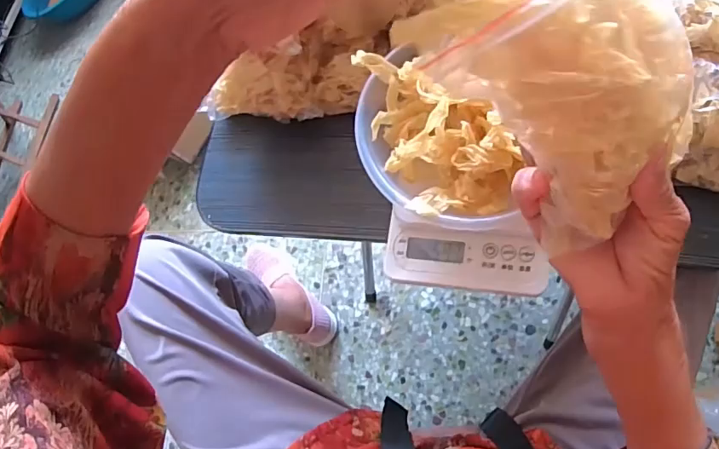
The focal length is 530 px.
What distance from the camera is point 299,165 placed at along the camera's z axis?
0.507 m

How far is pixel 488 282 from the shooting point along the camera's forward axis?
41.5cm

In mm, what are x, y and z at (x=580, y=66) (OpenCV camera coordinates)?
(74, -57, 164)

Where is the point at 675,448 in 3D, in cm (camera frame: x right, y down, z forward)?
(20.4, 14.5, 27.4)

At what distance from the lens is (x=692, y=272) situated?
40.4 centimetres

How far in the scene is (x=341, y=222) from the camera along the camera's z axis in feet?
1.588

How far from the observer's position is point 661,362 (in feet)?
0.870

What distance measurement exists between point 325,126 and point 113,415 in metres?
0.336

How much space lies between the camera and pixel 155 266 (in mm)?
545

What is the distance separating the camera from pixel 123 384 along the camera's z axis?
0.897ft

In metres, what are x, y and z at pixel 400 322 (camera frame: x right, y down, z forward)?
(0.074, 0.180, 0.949)

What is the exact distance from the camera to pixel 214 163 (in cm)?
52.9

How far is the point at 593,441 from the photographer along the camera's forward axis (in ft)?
1.354
